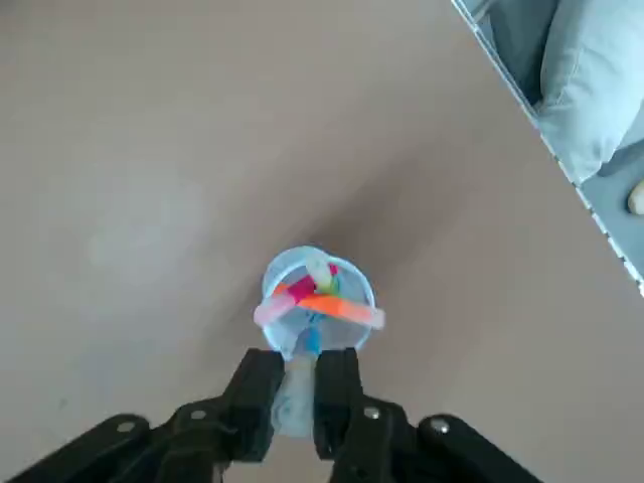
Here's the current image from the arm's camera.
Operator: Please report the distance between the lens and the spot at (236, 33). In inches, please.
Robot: ~13.9 inches
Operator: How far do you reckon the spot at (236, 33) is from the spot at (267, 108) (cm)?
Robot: ~7.1 centimetres
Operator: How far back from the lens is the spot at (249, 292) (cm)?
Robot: ~38.3 centimetres
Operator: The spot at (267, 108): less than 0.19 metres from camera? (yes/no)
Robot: no
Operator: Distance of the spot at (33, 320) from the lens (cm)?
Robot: ~34.8 centimetres
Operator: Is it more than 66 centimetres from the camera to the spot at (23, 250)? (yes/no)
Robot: no
